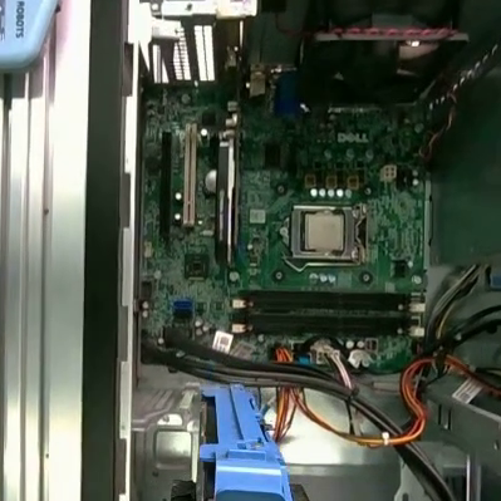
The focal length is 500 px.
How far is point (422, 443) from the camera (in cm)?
38.2
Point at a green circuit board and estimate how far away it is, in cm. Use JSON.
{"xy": [353, 157], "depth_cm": 42.7}
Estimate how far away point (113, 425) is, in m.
0.28
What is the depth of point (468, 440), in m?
0.34
